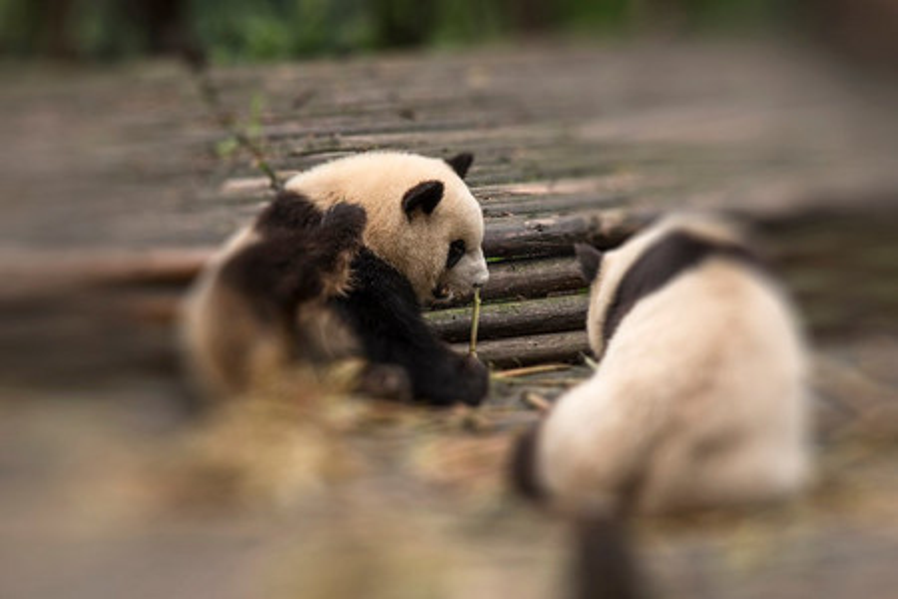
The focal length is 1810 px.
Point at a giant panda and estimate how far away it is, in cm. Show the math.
Pixel: (346, 280)
Edge pixels: (186, 348), (481, 224)
Size in the image = √((481 − 186)² + (348 − 224)²) = 320 px
Physical size ≈ 75.0 cm
Depth = focal length × physical size / size in the image = 1810 × 75.0 / 320 = 424.2 cm
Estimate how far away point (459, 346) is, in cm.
433.6
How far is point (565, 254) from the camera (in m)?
4.378
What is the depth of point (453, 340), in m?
4.378
